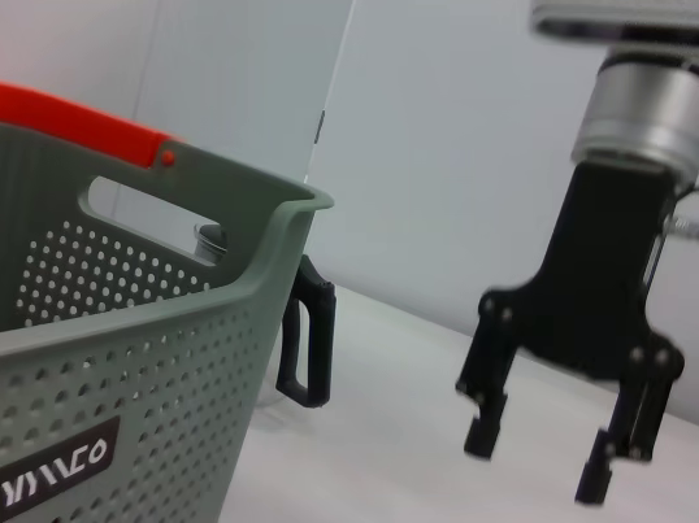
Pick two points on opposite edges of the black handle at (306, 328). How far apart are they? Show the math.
Real size ≈ 10.4 cm
Edge pixels: (302, 405), (311, 262)
Apparent size = √((311 − 302)² + (405 − 262)²) = 143 px
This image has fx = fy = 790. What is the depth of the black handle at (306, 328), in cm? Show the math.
Depth = focal length × real size ÷ apparent size = 790 × 10.4 ÷ 143 = 57.5 cm
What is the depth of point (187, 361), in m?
0.32
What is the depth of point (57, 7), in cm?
54.8
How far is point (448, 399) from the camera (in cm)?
71.8
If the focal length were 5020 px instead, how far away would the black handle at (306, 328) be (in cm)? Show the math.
Depth = focal length × real size ÷ apparent size = 5020 × 10.4 ÷ 143 = 365.1 cm
